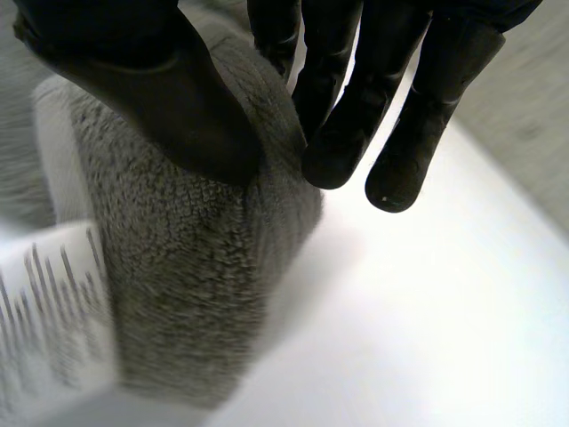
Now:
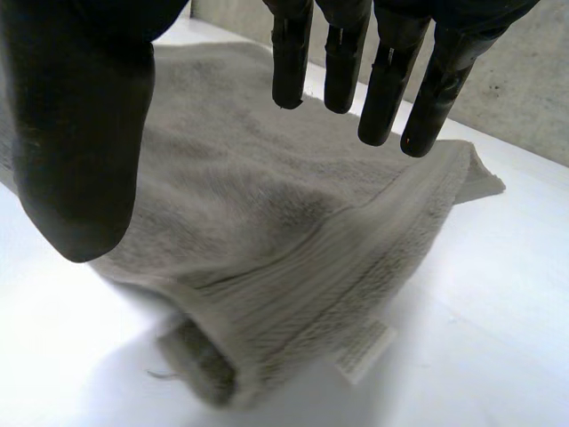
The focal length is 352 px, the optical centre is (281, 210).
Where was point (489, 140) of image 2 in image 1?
[500, 179]
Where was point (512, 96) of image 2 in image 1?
[542, 145]
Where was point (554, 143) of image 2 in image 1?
[559, 207]
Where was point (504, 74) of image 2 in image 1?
[546, 120]
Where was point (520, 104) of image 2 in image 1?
[546, 156]
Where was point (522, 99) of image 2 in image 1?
[550, 152]
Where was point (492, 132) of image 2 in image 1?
[507, 172]
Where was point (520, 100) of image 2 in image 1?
[548, 152]
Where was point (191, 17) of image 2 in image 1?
out of view
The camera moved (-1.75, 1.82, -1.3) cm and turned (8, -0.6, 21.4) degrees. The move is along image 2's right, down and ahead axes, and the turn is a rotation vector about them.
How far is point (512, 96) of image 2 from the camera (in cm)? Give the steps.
Match in image 1: (542, 145)
Lens distortion: small
Corrected for the turn = (542, 145) rotated by (-8, 0.6, -21.4) degrees = (507, 105)
Disparity in y = 105 - 96 = 9 px, too small to triangulate
Depth ≈ 59.8 cm
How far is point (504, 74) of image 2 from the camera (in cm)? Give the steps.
Match in image 1: (546, 120)
Lens distortion: small
Corrected for the turn = (546, 120) rotated by (-8, 0.6, -21.4) degrees = (500, 82)
Disparity in y = 82 - 74 = 8 px, too small to triangulate
Depth ≈ 59.5 cm
